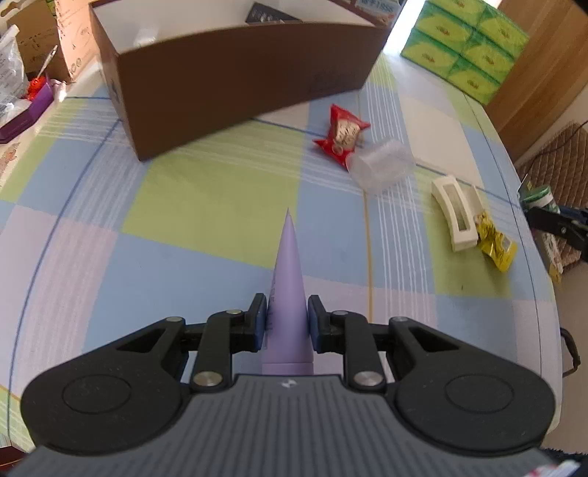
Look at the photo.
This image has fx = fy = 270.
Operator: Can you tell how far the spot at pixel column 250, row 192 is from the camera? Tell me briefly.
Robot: Depth: 242mm.
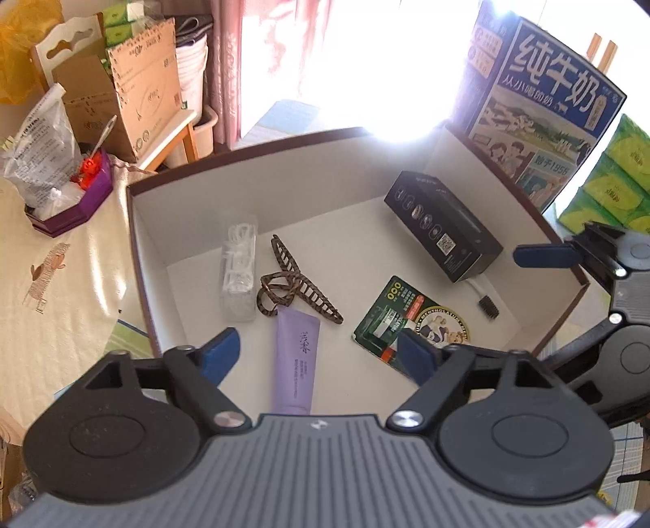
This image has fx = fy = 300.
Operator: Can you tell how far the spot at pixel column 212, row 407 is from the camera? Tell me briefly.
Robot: Depth: 64mm.
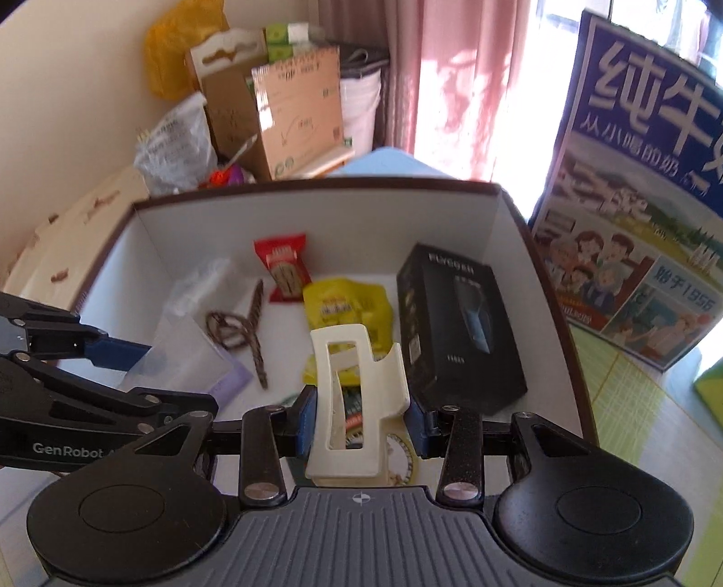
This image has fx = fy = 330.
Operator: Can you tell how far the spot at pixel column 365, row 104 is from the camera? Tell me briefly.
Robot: Depth: 1211mm.
